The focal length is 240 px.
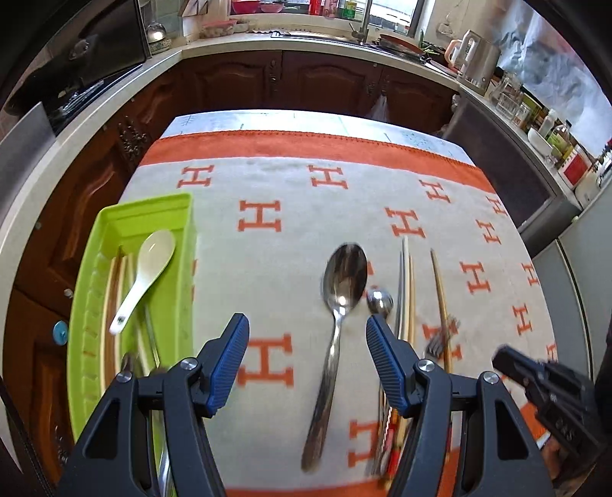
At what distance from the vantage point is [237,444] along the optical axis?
138 millimetres

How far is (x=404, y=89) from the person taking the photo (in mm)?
688

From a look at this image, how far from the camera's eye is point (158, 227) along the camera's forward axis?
0.22 m

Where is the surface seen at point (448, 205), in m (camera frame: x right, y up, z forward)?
(0.220, 0.081, 0.305)

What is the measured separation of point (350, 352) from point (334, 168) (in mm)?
239

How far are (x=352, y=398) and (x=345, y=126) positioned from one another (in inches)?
16.75

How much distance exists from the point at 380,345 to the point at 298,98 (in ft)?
2.94

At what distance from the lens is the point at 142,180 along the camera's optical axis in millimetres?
264

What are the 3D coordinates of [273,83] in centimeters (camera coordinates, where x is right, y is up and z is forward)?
(-11.1, 62.4, 65.9)

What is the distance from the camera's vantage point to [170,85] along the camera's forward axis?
0.51 m

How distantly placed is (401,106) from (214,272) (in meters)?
0.97

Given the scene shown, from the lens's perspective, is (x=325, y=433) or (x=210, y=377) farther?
(x=325, y=433)

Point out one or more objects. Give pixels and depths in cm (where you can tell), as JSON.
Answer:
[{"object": "green tray", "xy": [180, 245]}, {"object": "large spoon", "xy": [340, 298], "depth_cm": 20.3}]

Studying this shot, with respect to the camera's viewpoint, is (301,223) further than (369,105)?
No

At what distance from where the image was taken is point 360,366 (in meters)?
0.18

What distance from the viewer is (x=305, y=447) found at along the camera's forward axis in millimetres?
143

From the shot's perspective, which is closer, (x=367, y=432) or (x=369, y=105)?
(x=367, y=432)

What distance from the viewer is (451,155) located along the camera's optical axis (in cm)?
40.7
